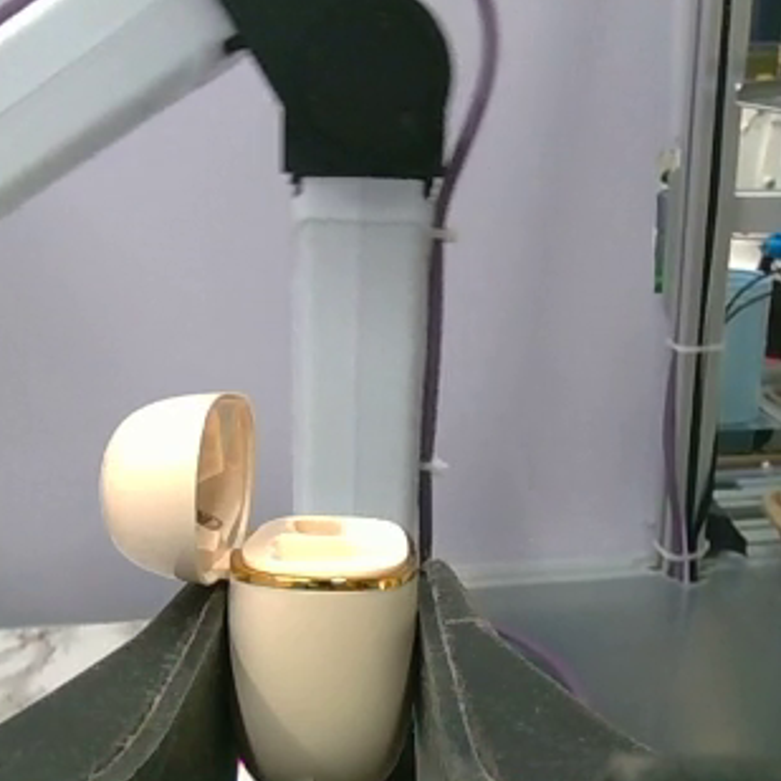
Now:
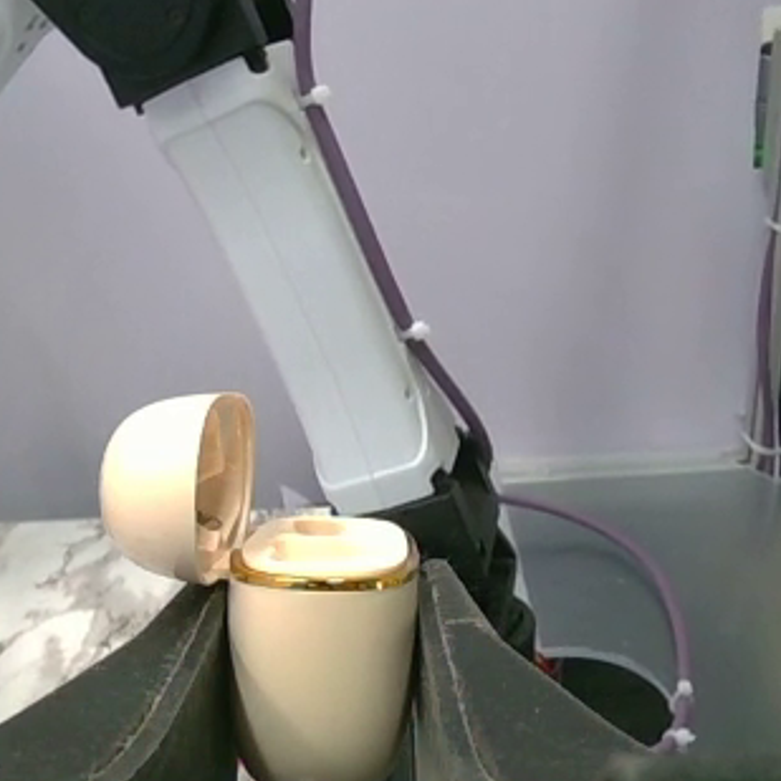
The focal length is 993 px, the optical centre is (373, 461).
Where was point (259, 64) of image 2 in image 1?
moved
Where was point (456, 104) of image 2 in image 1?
hidden
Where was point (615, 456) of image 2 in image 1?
[533, 563]
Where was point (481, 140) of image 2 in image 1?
hidden
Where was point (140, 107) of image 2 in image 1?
moved
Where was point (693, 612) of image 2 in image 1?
[610, 716]
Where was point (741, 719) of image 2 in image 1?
out of view
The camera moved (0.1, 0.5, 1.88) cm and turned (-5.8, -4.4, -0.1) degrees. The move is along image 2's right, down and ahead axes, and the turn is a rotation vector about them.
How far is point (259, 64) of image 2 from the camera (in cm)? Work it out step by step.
Same point in image 1: it moved, so can't triangulate
Estimated depth ≈ 36.8 cm
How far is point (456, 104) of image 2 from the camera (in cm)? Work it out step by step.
Same point in image 1: hidden, so can't triangulate
Estimated depth ≈ 66.9 cm
